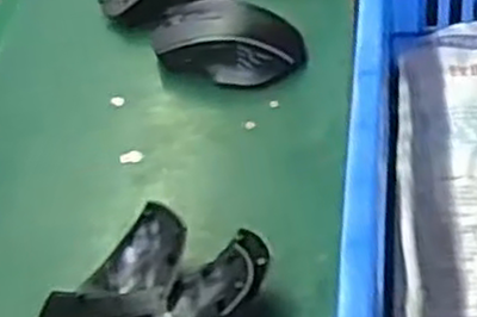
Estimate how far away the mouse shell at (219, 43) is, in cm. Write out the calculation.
Edges: (151, 40), (306, 47)
True size ≈ 12.3 cm
Size in the image = √((306 - 151)² + (47 - 40)²) = 155 px
Focal length ≈ 870 px
Distance from the camera = focal length × true size / size in the image = 870 × 12.3 / 155 = 69.0 cm
